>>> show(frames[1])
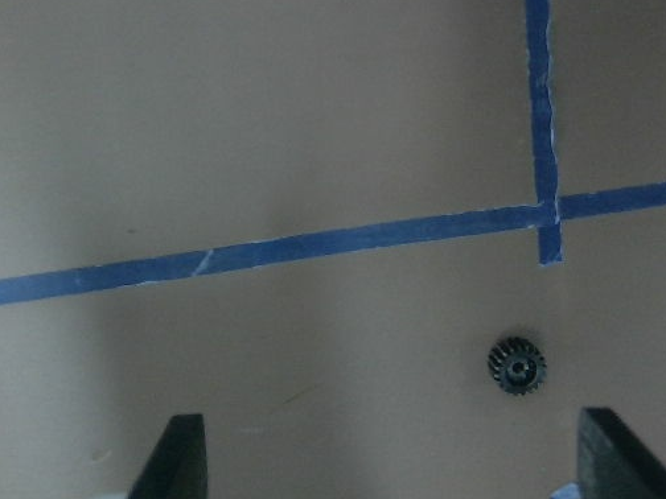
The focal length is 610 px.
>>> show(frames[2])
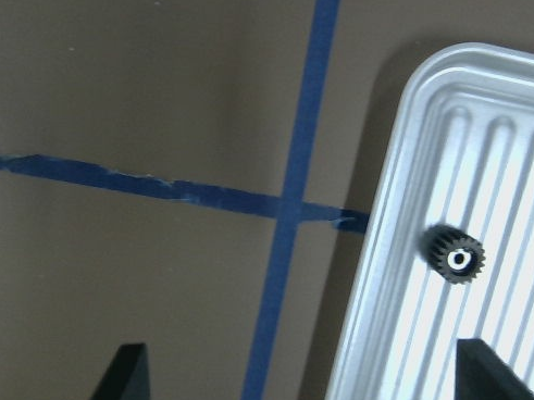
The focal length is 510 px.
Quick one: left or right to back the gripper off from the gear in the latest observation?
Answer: Left.
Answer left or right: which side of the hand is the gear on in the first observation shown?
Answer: Right.
